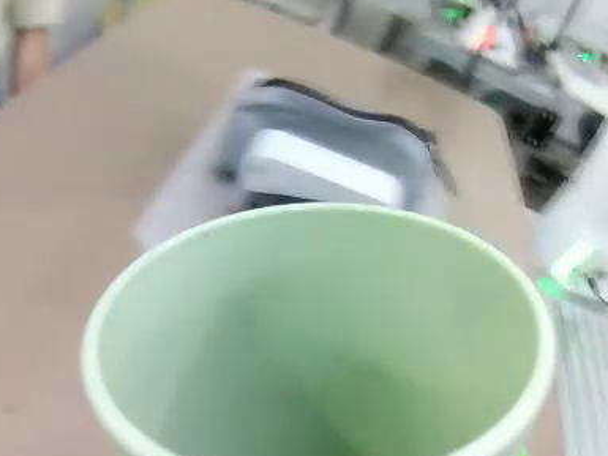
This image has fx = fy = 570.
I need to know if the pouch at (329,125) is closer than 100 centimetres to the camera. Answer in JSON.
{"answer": true}
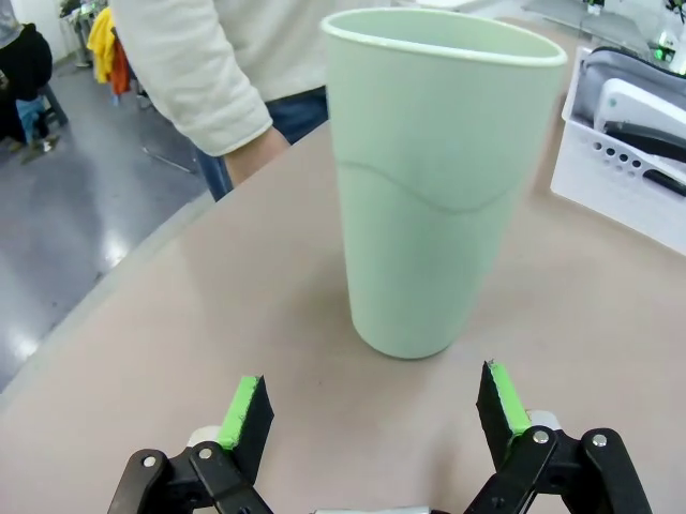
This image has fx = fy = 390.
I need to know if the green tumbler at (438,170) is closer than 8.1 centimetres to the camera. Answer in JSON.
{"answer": false}
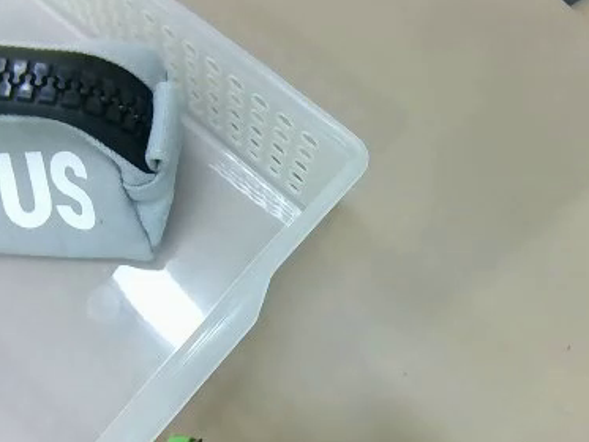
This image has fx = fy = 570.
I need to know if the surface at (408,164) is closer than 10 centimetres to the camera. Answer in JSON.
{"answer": false}
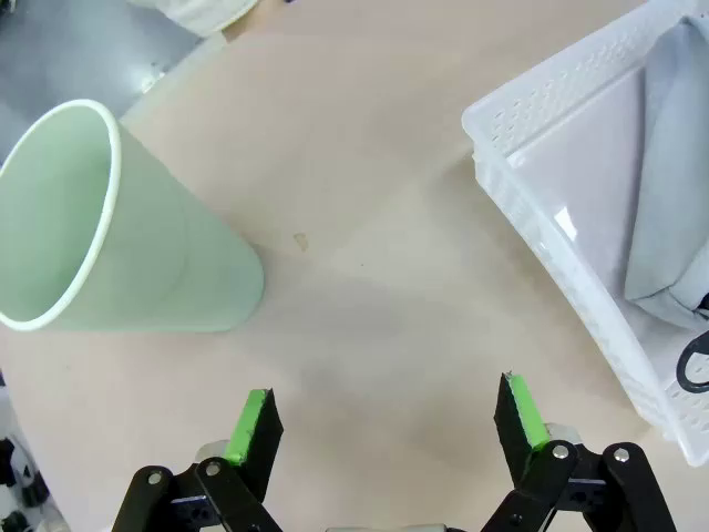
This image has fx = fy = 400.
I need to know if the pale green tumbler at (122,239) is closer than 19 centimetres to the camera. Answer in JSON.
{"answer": true}
